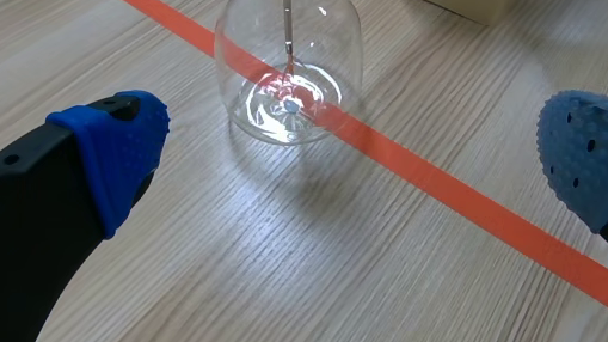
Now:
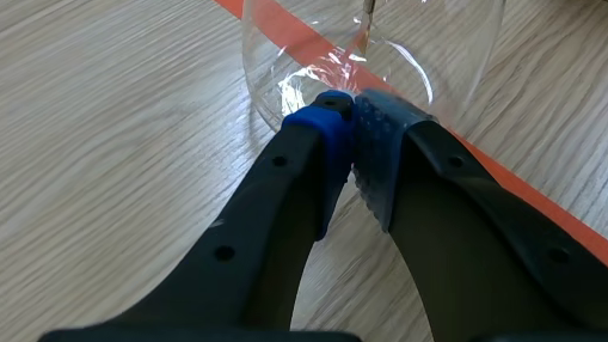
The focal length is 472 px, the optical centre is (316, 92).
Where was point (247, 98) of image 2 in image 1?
[226, 113]
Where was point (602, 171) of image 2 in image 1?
[450, 133]
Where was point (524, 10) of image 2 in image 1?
[412, 32]
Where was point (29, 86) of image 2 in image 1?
hidden
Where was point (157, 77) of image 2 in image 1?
[168, 105]
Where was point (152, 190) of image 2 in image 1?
[174, 172]
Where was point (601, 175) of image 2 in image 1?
[449, 135]
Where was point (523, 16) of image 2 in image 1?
[410, 36]
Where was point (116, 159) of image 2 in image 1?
hidden
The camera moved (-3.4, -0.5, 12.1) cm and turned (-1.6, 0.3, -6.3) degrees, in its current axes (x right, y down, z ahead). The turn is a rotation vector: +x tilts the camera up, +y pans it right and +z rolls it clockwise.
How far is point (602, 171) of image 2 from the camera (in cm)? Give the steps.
Match in image 1: (450, 133)
Lens distortion: small
Corrected for the turn = (450, 133) rotated by (1.6, -0.3, 6.3) degrees = (442, 134)
Shift in x = 442 - 602 = -160 px
Pixels from centre = 442 - 316 = 126 px
Depth = (focal length × move right - pixels from centre × move ahead) / shift = (472 × (-3.4) - 126 × 12.1) / (-160) = (-1604.8 - 1524.6) / (-160) = -3129.4 / (-160) = 19.6 cm
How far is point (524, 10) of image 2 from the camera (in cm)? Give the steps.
Match in image 1: (412, 32)
Lens distortion: small
Corrected for the turn = (412, 32) rotated by (1.6, -0.3, 6.3) degrees = (417, 29)
Shift in x = 417 - 524 = -107 px
Pixels from centre = 417 - 316 = 101 px
Depth = (focal length × move right - pixels from centre × move ahead) / shift = (472 × (-3.4) - 101 × 12.1) / (-107) = (-1604.8 - 1222.1) / (-107) = -2826.9 / (-107) = 26.4 cm
